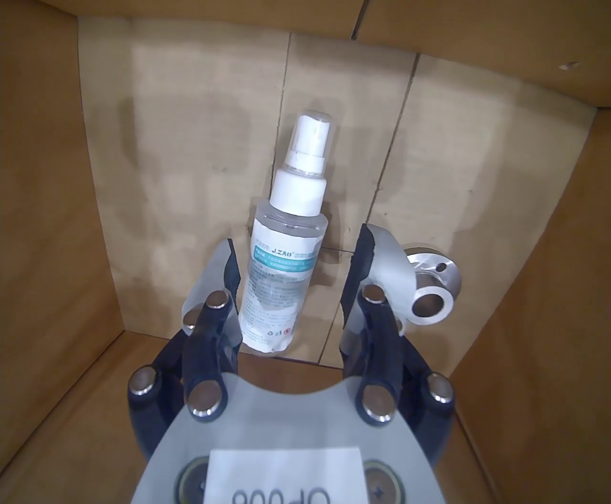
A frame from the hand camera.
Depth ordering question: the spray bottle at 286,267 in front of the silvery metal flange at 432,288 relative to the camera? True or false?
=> True.
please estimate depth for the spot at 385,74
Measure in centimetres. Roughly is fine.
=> Looks like 11 cm.
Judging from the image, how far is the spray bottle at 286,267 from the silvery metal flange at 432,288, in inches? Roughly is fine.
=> My estimate is 4 in.
